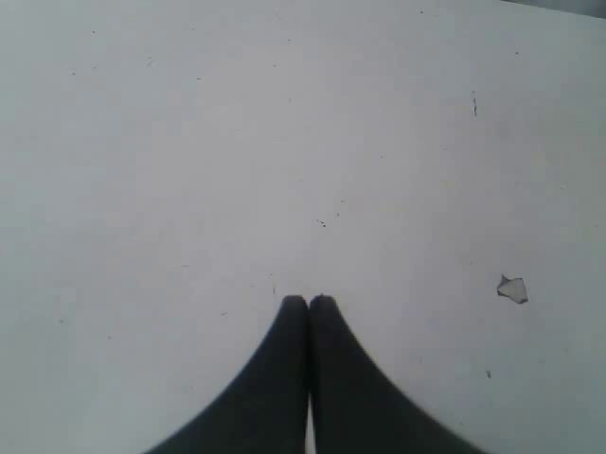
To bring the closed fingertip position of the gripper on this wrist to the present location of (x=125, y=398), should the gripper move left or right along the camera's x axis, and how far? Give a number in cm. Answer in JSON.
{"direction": "left", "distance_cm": 9.5}

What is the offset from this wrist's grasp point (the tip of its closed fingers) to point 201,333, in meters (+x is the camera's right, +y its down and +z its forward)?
(-0.061, 0.044, 0.158)

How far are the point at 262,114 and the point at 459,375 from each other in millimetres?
260

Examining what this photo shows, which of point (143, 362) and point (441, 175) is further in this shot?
point (441, 175)

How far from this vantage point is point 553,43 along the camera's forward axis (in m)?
0.542

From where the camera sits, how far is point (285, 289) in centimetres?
30.1

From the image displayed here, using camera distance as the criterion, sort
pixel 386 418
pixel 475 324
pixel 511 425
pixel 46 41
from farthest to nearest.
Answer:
pixel 46 41, pixel 475 324, pixel 511 425, pixel 386 418

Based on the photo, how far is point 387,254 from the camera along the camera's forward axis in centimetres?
32.8

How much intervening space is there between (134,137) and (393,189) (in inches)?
8.36

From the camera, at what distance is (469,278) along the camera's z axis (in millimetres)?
321

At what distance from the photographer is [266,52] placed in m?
0.476

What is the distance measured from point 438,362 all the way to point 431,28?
0.401 m

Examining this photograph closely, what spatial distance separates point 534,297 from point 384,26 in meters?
0.350

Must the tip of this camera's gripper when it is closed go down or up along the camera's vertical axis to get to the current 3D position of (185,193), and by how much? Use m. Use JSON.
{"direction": "up", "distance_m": 0.041}

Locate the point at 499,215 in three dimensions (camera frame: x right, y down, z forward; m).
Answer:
(0.153, 0.007, 0.363)

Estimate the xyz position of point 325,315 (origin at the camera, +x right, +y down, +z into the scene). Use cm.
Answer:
(0.5, 2.4, 10.4)

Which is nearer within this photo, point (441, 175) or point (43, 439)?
point (43, 439)

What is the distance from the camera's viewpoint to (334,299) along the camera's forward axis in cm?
30.0

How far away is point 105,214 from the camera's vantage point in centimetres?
32.7

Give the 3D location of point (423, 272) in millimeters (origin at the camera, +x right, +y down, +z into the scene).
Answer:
(84, 46, 320)

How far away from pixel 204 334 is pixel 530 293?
21.7 centimetres

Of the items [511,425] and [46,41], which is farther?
[46,41]

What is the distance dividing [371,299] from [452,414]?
0.079 metres

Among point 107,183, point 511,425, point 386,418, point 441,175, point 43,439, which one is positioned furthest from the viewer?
point 441,175

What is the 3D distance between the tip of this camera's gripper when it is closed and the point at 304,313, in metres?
0.017

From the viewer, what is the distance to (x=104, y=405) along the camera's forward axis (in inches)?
9.75

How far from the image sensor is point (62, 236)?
12.28 inches
